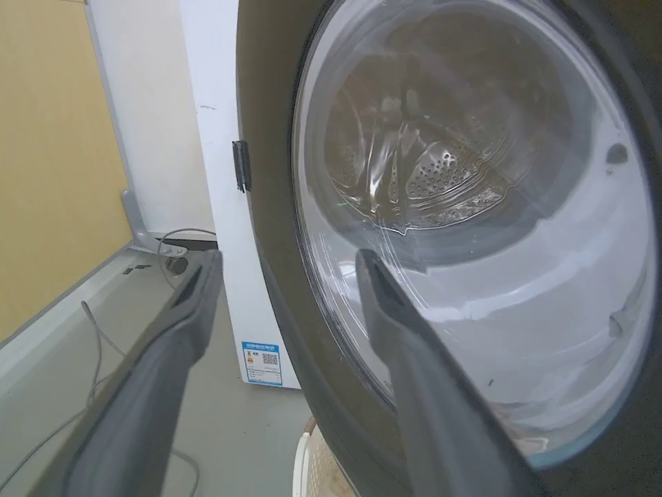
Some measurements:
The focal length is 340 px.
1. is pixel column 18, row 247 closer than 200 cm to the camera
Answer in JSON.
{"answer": true}
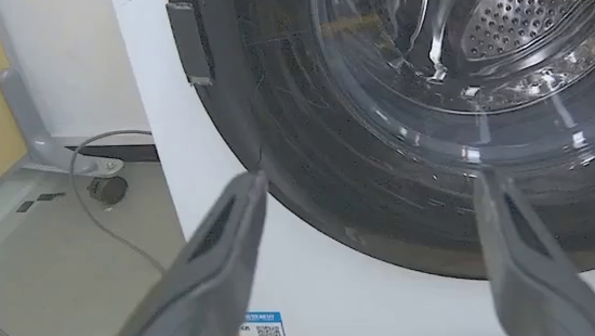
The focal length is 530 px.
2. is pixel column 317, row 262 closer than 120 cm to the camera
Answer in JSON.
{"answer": true}
